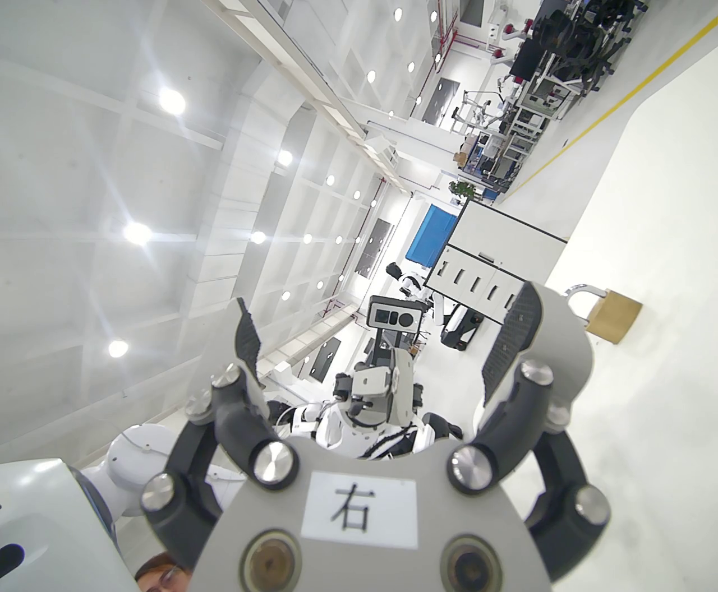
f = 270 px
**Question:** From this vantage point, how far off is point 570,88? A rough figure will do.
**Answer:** 355 cm or so.

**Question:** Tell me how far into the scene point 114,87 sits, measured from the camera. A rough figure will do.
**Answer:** Estimated at 243 cm.

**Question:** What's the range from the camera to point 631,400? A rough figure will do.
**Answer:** Depth: 19 cm.

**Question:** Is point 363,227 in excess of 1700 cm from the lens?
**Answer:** No.

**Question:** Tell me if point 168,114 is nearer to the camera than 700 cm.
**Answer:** Yes.

